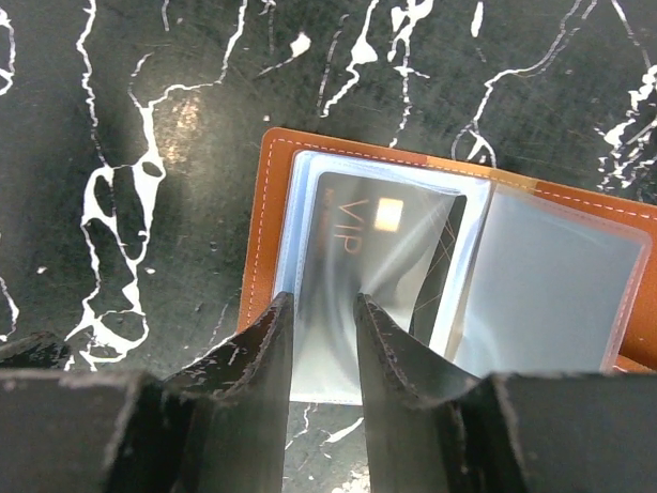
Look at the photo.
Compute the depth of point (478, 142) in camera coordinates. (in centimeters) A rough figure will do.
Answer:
About 15 centimeters.
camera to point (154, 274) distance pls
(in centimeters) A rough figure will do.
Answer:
About 16 centimeters.
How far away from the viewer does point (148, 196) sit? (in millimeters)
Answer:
About 149 millimeters.
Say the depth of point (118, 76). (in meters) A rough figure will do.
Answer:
About 0.14 meters.
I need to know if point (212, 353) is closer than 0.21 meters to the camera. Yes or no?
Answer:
Yes.
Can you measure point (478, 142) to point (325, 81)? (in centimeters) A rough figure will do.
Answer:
About 6 centimeters.
